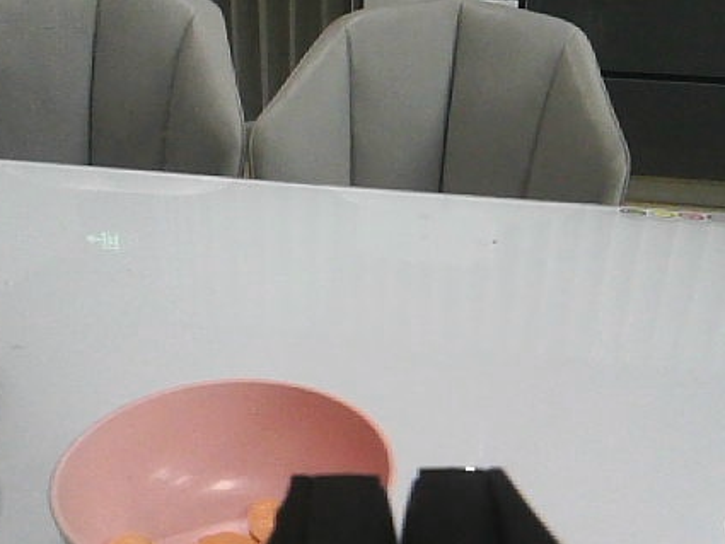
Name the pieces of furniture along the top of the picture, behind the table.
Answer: Grey padded chairs
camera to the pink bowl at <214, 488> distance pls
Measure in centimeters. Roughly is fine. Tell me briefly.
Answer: Looks like 40 centimetres.
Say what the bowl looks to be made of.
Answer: Smooth, shiny plastic
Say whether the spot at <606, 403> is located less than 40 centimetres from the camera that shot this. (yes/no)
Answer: no
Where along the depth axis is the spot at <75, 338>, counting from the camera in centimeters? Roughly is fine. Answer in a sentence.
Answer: The camera is 56 centimetres from the spot at <75, 338>.
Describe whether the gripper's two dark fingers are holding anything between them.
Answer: The two fingers have a narrow gap between them and don't appear to be holding anything.
